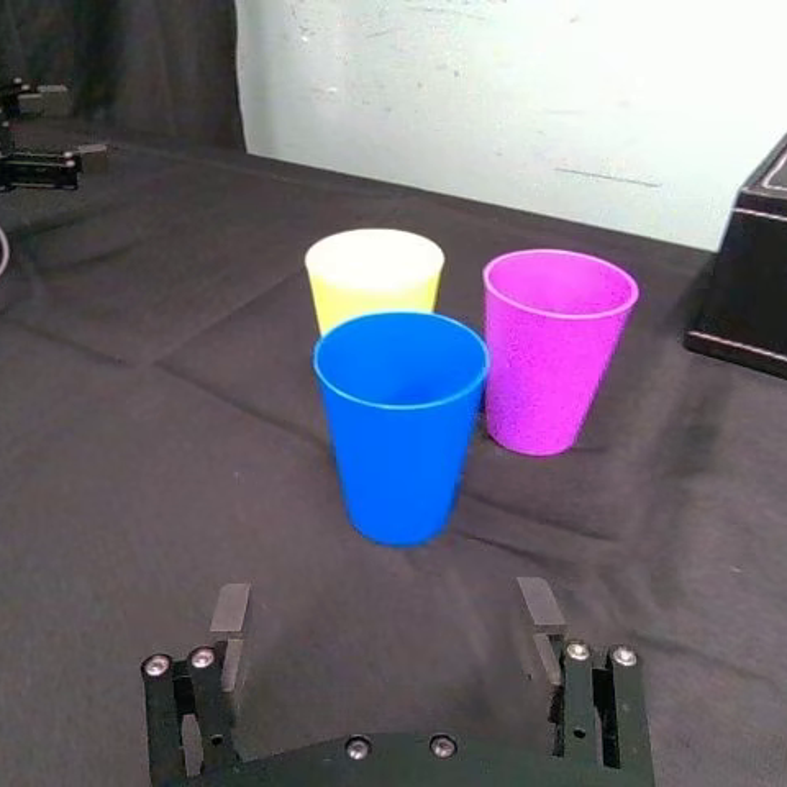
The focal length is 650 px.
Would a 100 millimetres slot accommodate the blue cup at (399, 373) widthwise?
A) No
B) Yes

B

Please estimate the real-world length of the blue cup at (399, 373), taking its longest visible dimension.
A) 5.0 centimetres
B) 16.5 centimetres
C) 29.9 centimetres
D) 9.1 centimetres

D

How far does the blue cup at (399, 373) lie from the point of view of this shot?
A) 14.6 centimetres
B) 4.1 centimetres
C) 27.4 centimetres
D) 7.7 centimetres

C

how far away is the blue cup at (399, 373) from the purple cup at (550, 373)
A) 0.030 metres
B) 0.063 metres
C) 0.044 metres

B

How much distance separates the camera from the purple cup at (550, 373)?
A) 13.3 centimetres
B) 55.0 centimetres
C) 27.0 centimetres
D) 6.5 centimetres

C

